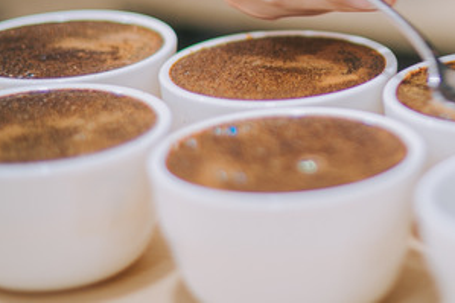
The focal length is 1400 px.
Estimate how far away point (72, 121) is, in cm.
54.3
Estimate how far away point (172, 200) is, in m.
0.486
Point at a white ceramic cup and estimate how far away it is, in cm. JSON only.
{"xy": [44, 203], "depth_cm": 50.1}
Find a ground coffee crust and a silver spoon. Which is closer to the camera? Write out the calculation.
Ground coffee crust: at (285, 153), depth ≈ 51.6 cm
Silver spoon: at (442, 76), depth ≈ 57.8 cm
Depths: 51.6 < 57.8
Closer: ground coffee crust
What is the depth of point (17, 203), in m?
0.500
